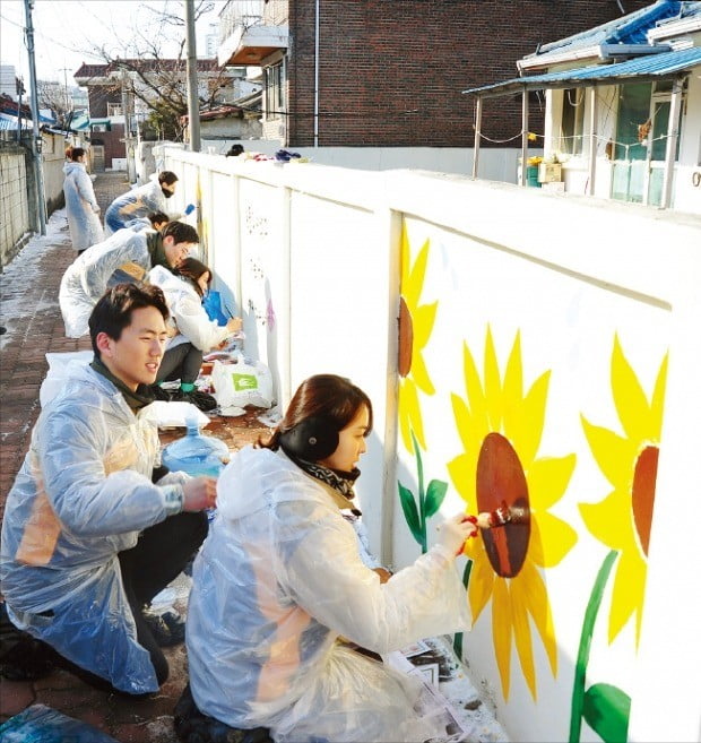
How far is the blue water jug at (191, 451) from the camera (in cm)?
454.3
